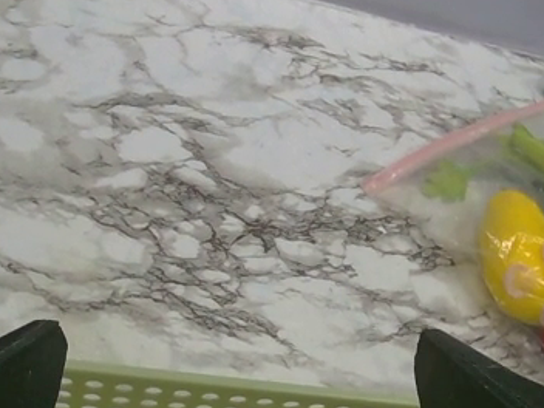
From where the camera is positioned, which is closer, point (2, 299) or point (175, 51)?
point (2, 299)

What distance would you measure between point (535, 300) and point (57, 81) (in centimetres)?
42.1

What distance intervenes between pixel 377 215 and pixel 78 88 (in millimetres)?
274

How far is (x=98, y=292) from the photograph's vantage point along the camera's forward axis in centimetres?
40.1

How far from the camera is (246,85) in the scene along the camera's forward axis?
1.892ft

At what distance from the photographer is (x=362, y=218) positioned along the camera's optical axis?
0.517 meters

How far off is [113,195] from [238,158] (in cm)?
11.5

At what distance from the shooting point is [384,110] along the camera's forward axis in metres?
0.616

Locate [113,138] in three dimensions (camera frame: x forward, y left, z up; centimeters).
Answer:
(48.9, 12.7, 5.2)

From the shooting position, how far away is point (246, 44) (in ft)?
2.021

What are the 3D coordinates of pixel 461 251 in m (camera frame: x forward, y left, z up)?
(0.529, -0.165, -0.042)

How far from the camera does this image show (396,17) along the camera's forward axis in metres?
0.736

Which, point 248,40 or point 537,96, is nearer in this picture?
point 248,40

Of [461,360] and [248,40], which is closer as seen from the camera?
[461,360]

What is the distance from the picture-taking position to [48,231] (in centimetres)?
41.9

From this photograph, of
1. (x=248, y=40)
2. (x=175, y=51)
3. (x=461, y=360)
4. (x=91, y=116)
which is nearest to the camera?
(x=461, y=360)

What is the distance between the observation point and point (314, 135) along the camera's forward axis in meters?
0.564

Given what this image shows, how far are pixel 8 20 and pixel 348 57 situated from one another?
1.082 ft

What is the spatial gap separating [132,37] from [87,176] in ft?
0.569

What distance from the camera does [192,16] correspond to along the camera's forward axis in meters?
0.616

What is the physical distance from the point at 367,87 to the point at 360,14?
12.4 cm

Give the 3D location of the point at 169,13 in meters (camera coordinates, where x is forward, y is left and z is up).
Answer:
(0.609, 0.101, 0.184)

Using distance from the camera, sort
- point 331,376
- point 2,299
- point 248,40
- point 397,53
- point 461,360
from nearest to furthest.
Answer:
point 461,360, point 2,299, point 331,376, point 248,40, point 397,53
